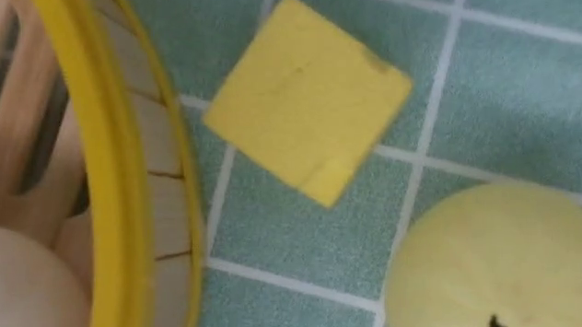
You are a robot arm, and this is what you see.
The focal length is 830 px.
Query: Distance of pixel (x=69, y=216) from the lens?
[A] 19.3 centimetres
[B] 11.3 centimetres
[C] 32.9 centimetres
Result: [A]
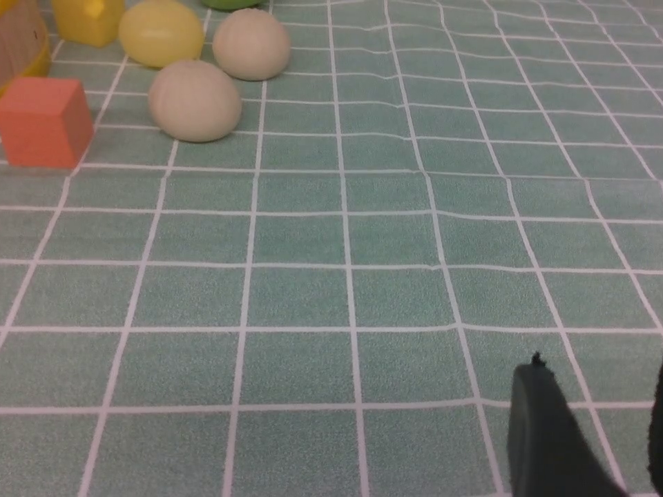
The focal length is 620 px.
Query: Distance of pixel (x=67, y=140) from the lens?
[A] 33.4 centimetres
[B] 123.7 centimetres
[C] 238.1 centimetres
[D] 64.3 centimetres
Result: [A]
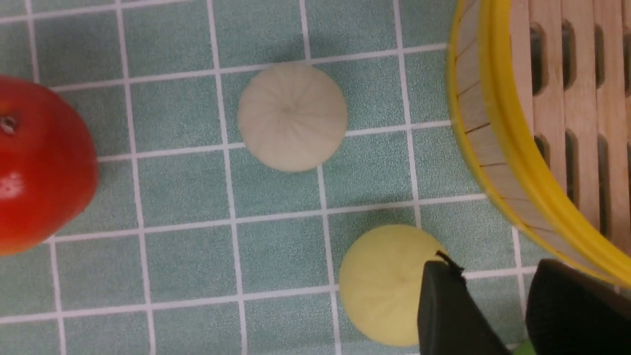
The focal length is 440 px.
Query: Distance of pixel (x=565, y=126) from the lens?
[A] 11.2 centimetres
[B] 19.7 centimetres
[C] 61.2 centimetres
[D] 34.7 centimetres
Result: [B]
